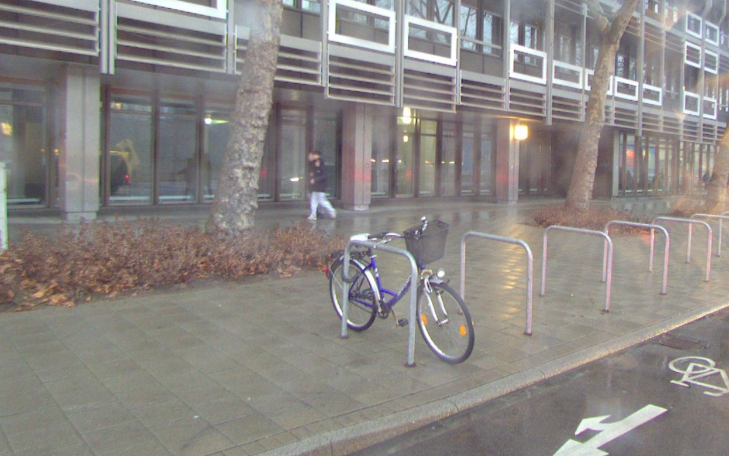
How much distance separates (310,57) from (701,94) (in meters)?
24.9

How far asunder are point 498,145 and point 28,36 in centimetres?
1579

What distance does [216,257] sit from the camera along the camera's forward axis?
7164 millimetres

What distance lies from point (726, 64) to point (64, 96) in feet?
110

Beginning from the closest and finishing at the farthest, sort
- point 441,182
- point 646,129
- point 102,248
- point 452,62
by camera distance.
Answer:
1. point 102,248
2. point 452,62
3. point 441,182
4. point 646,129

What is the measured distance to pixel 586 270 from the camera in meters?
8.56

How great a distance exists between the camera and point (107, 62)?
10960mm

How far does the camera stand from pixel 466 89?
62.5ft

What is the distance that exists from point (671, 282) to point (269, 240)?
562cm

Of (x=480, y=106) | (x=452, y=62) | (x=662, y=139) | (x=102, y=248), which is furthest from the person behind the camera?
(x=662, y=139)

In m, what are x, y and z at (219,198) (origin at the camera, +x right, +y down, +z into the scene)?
(-2.11, -0.42, 8.65)

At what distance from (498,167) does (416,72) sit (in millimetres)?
6230

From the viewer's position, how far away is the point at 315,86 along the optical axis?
15.2 metres

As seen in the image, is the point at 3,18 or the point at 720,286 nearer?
the point at 720,286

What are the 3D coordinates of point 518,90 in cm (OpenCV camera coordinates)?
(570, -490, 2088)

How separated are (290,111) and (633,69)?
19.8 meters

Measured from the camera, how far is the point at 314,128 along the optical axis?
76.6ft

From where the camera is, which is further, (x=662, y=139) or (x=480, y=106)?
(x=662, y=139)

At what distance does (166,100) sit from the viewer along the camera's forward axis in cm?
1623

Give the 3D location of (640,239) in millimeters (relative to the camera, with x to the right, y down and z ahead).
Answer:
(6092, 245, 12525)

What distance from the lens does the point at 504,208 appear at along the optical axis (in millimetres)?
19429

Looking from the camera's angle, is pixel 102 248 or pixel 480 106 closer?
pixel 102 248

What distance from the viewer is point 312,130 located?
1886 centimetres
